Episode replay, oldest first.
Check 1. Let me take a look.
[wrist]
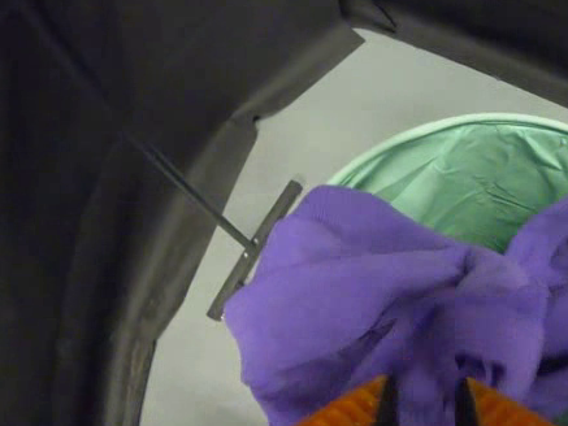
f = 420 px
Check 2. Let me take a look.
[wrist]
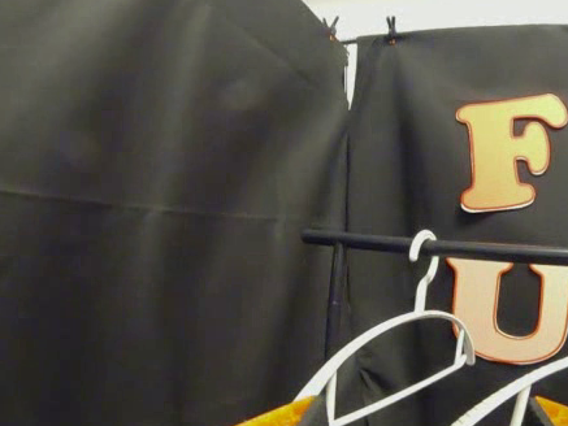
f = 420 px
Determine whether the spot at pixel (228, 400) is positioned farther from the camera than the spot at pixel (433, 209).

No.

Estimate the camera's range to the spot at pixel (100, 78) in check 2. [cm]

50 cm.

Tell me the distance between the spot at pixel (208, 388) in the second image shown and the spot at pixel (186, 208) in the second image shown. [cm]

33 cm.

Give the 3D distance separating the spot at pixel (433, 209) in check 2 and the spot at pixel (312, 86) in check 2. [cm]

45 cm.

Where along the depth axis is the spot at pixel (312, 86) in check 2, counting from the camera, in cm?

98 cm.

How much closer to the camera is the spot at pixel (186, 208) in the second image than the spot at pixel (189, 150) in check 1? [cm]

21 cm.

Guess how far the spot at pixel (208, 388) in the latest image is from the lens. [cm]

64 cm.

